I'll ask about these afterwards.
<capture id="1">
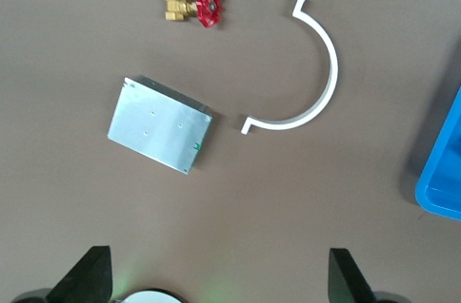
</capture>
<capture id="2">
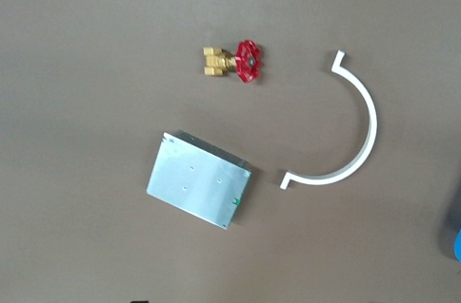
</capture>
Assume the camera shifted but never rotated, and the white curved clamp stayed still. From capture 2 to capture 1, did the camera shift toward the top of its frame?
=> no
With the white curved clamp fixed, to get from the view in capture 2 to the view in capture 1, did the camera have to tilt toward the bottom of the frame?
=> yes
